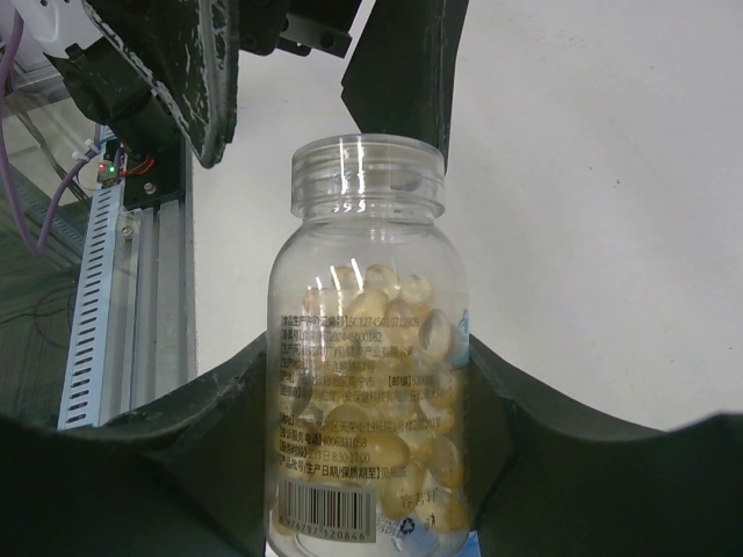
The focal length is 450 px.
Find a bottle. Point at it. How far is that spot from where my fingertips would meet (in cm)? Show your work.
Where the fingertips would meet: at (368, 335), depth: about 14.9 cm
Bottle: at (369, 318), depth: about 9.2 cm
Forward = object depth - fingertip depth = 9.2 - 14.9 = -5.7 cm
Right of the fingertips: about 0.1 cm
Down from the fingertips: about -1.0 cm
Distance = sqrt(forward^2 + right^2 + down^2) = sqrt((-5.7)^2 + 0.1^2 + (-1.0)^2) = 5.8 cm
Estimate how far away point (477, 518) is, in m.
0.105
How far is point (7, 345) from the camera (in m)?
1.362
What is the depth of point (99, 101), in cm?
44.6
